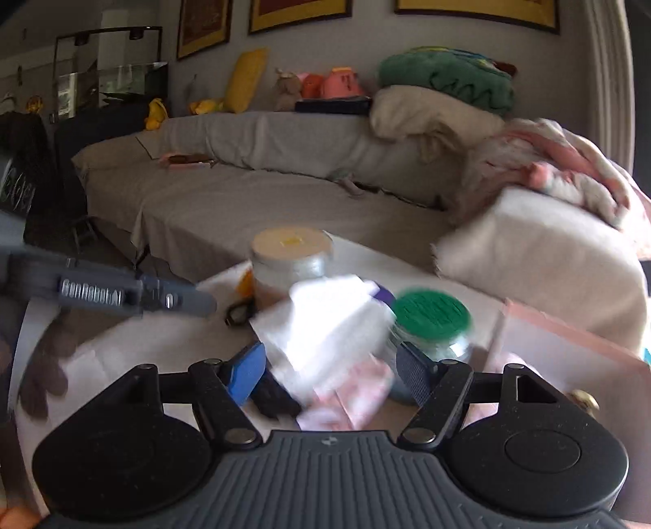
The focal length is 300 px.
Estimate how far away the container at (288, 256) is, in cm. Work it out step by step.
Real size ≈ 6.9 cm
Edges: (252, 270), (331, 263)
Size in the image = √((331 - 252)² + (270 - 263)²) = 79 px
Depth = focal length × real size / size in the image = 300 × 6.9 / 79 = 26.2 cm
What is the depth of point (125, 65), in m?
1.693
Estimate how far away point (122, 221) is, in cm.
112.1
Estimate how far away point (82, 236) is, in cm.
156.0
